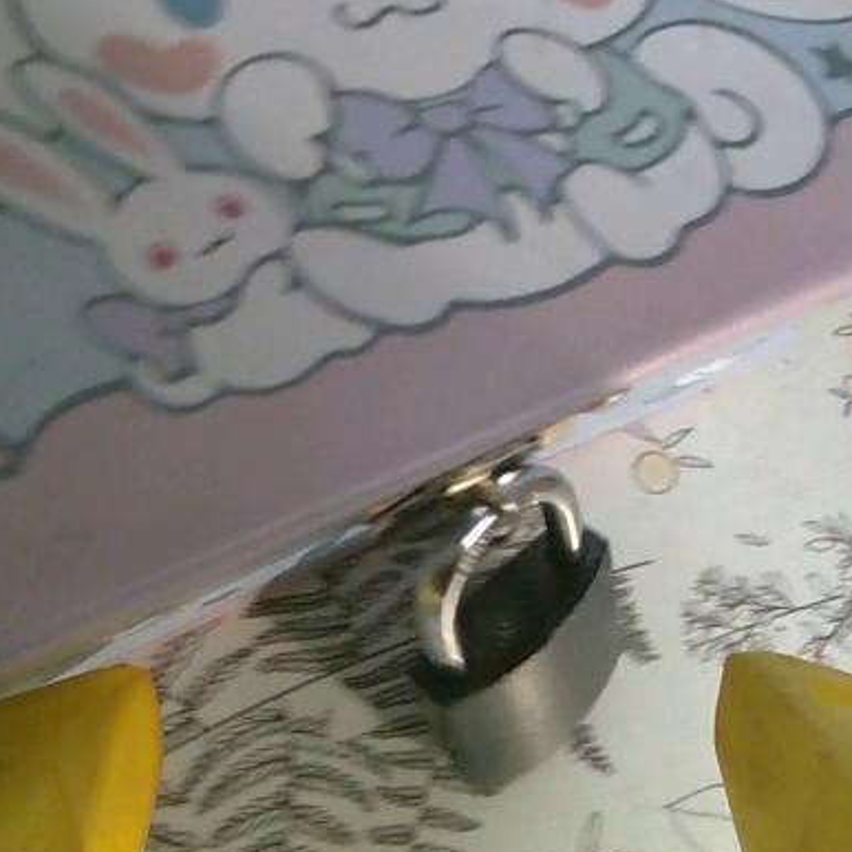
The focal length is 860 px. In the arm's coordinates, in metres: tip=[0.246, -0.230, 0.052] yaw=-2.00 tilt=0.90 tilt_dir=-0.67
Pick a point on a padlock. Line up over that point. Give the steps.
Padlock: pixel (524, 656)
Going straight down, the gripper lands at: (365, 721)
Gap right in the picture ≈ 0.018 m
Gap up in the picture ≈ 0.008 m
Picture right, in the arm's axes = (cos(yaw), sin(yaw)) = (cos(-2.00), sin(-2.00)) = (-0.416, -0.909)
Picture up, in the arm's axes = (-sin(yaw), cos(yaw)) = (0.909, -0.416)
Move = gap right * picture right + gap up * picture up = 0.018 * (-0.416, -0.909) + 0.008 * (0.909, -0.416) = (0.000, -0.020) m
New position = tip + move = (0.246, -0.230) + (0.000, -0.020) = (0.246, -0.250) m
Distance to move = sqrt(0.000^2 + (-0.020)^2) = 0.02000 m
Lined up before moving (within 0.02 m)? 0.02000 >= 0.02, so no
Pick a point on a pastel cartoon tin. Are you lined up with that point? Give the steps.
Pastel cartoon tin: pixel (374, 190)
Going straight down, the gripper lands at: (365, 721)
Gap right in the picture ≈ -0.016 m
Gap up in the picture ≈ 0.041 m
Picture right, in the arm's axes = (cos(yaw), sin(yaw)) = (cos(-2.00), sin(-2.00)) = (-0.416, -0.909)
Picture up, in the arm's axes = (-sin(yaw), cos(yaw)) = (0.909, -0.416)
Move = gap right * picture right + gap up * picture up = -0.016 * (-0.416, -0.909) + 0.041 * (0.909, -0.416) = (0.044, -0.003) m
New position = tip + move = (0.246, -0.230) + (0.044, -0.003) = (0.290, -0.233) m
Distance to move = sqrt(0.044^2 + (-0.003)^2) = 0.044 m
Lined up (within 0.02 m)? 0.044 >= 0.02, so no
